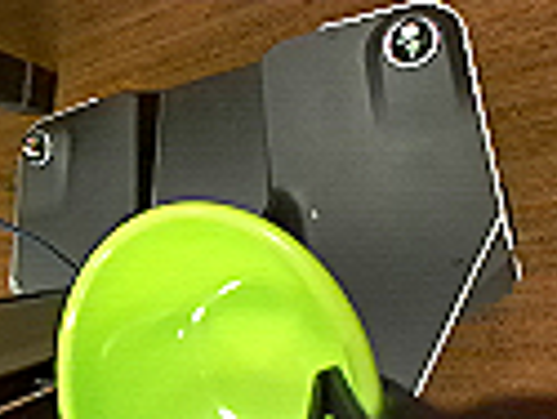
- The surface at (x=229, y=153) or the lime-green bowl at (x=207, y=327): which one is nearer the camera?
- the lime-green bowl at (x=207, y=327)
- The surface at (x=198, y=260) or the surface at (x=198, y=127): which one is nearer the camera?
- the surface at (x=198, y=260)
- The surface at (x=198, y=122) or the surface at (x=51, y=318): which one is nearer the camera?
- the surface at (x=51, y=318)
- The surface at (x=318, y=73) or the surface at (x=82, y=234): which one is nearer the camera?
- the surface at (x=318, y=73)
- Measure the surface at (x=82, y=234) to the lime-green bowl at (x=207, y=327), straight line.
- 46.4 cm
